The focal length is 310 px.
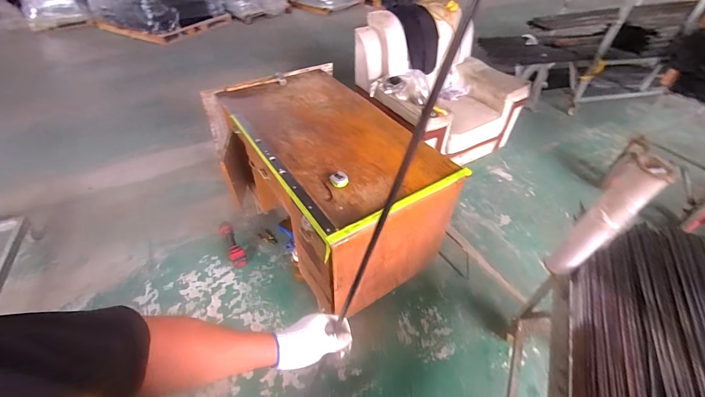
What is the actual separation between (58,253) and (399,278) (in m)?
2.05

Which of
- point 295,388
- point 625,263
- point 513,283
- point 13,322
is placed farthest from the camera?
point 513,283

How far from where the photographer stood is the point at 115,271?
5.614ft

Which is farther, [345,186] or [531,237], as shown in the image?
[531,237]

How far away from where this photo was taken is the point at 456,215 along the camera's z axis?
7.220 feet

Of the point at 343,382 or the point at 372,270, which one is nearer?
the point at 372,270

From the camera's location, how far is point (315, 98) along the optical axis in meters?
1.71

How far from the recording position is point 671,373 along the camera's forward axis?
0.92m

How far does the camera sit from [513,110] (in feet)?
8.09

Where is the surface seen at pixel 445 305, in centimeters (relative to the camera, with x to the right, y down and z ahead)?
(50.4, 57.8, 169.9)

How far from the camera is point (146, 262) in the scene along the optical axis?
5.800ft

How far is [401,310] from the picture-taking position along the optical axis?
1659mm

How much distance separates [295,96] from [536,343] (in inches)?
70.43

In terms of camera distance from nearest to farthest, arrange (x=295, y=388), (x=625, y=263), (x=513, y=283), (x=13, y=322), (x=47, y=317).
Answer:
1. (x=13, y=322)
2. (x=47, y=317)
3. (x=625, y=263)
4. (x=295, y=388)
5. (x=513, y=283)

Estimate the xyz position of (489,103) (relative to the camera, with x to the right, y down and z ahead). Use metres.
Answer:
(1.120, -0.776, 2.554)

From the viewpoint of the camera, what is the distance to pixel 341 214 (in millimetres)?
1112

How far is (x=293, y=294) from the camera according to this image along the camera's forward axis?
171.2cm

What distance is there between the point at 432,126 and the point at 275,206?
46.54 inches

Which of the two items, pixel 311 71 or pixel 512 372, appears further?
pixel 311 71

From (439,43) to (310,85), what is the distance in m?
1.20

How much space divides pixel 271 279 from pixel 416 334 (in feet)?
2.76

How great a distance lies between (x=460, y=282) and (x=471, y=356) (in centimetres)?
41.1

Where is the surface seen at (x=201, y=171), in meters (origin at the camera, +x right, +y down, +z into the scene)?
(-1.158, -0.209, 2.400)
